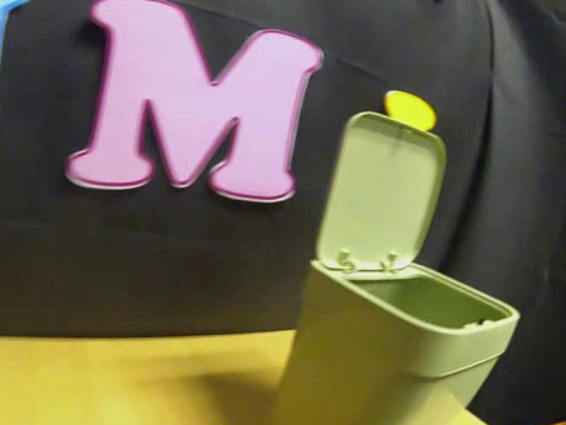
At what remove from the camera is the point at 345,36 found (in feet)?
2.038

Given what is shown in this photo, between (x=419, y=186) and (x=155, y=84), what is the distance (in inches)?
15.01

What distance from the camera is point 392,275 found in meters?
0.510

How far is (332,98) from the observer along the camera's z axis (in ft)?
2.060

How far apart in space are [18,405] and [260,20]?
28.83 inches

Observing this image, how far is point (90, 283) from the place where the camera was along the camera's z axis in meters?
0.549

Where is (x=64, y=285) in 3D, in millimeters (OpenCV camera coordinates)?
(-326, 125, 528)

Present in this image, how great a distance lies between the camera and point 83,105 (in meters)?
0.461

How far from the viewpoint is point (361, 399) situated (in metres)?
0.330

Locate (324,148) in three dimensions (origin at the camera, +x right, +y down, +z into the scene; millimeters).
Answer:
(71, -114, 636)

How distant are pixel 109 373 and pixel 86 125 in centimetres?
43.1

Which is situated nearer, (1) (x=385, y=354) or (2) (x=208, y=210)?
(1) (x=385, y=354)

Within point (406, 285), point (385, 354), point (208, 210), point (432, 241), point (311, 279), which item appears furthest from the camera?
point (432, 241)

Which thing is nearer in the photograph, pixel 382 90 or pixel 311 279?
pixel 311 279

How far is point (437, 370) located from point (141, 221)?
0.449 m

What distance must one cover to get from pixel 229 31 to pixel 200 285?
1.492 feet

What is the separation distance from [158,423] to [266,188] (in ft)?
1.370

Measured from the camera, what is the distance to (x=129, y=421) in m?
0.441

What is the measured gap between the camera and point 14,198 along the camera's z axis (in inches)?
17.33

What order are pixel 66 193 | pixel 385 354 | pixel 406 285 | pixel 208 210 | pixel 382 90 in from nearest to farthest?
1. pixel 385 354
2. pixel 66 193
3. pixel 406 285
4. pixel 208 210
5. pixel 382 90

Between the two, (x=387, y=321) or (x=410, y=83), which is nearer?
(x=387, y=321)

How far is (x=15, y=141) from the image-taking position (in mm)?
421

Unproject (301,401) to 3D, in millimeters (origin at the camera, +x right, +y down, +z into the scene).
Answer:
(39, 235, 414)
